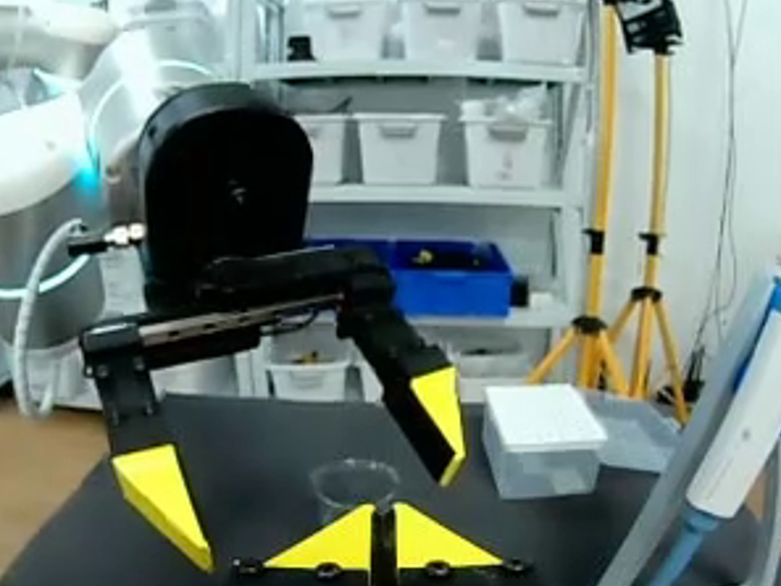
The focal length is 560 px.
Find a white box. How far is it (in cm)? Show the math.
Location: (403, 140)
Edges: (361, 148), (437, 148)
Size in pixels = 437 - 361 = 76 px
Real size ≈ 24.8 cm
Distance from the camera = focal length · real size / size in pixels = 560 · 24.8 / 76 = 182.7 cm
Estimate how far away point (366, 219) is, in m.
2.361
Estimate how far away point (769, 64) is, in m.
1.993
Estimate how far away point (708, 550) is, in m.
0.402
